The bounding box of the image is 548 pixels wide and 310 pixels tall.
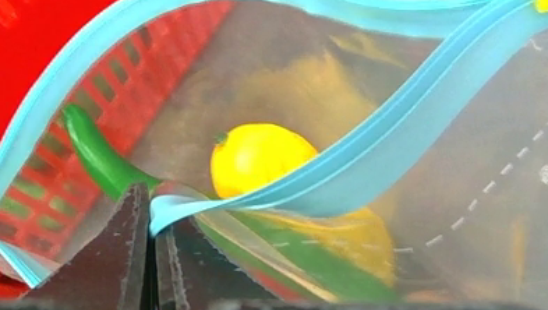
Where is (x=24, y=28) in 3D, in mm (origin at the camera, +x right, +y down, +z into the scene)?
(-123, -62, 280)

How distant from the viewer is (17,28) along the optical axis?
0.274 meters

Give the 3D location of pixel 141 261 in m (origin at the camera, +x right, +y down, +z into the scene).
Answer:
(-0.022, 0.018, 0.098)

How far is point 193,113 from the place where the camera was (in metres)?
0.445

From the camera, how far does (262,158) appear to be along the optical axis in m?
0.251

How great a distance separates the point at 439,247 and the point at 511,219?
51 mm

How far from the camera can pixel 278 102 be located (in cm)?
43.5

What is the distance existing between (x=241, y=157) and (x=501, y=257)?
177 mm

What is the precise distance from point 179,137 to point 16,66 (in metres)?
0.166

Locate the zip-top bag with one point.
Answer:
[478, 168]

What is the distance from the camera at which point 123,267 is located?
9.1 cm

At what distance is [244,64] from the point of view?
45.4cm

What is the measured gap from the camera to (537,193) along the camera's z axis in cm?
37.8

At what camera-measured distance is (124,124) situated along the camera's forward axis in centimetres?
41.5

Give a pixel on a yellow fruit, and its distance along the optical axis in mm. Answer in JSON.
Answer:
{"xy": [254, 159], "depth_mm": 251}
